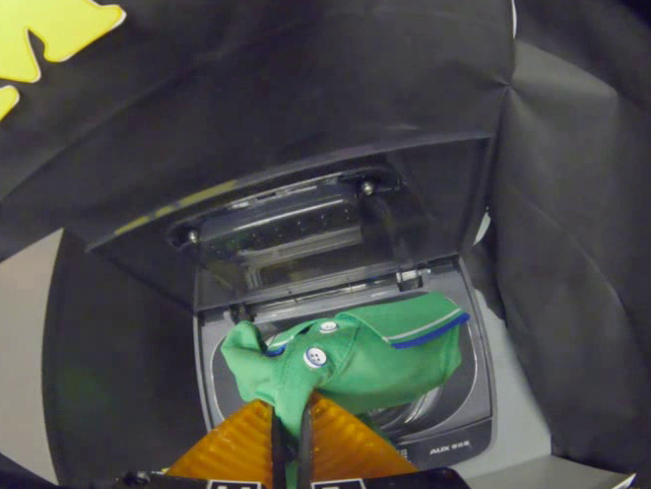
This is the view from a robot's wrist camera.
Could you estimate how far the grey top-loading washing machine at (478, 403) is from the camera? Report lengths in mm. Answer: 309 millimeters
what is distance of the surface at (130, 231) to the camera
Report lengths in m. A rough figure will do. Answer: 0.24 meters
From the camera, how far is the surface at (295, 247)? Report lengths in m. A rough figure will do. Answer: 0.30 meters
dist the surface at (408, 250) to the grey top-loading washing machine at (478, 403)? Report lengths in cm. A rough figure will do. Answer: 24 centimeters
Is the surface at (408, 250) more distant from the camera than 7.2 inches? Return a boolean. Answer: True
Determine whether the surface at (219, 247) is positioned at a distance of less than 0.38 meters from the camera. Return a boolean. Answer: True
